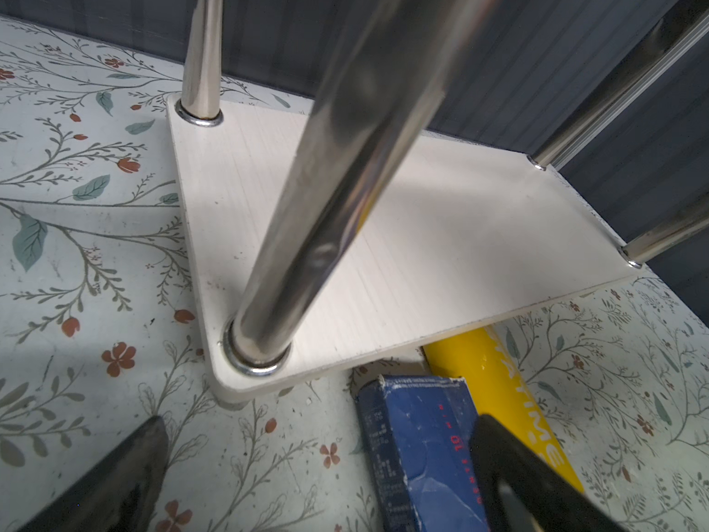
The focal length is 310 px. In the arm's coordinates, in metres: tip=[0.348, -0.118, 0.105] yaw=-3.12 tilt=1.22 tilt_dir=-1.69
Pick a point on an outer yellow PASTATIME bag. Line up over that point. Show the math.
Outer yellow PASTATIME bag: pixel (470, 356)
Spot straight below the gripper: (252, 485)
Offset right in the picture ≈ 0.147 m
Offset up in the picture ≈ 0.075 m
Picture right, in the arm's axes = (cos(yaw), sin(yaw)) = (cos(-3.12), sin(-3.12)) = (-1.000, -0.022)
Picture up, in the arm's axes = (-sin(yaw), cos(yaw)) = (0.022, -1.000)
Move = offset right × picture right + offset up × picture up = 0.147 × (-1.000, -0.022) + 0.075 × (0.022, -1.000) = (-0.145, -0.078) m
Target = tip + move = (0.348, -0.118) + (-0.145, -0.078) = (0.203, -0.196) m
Distance to move = √((-0.145)² + (-0.078)²) = 0.165 m
Lined up already (within 0.02 m)? 0.165 ≥ 0.02, so no
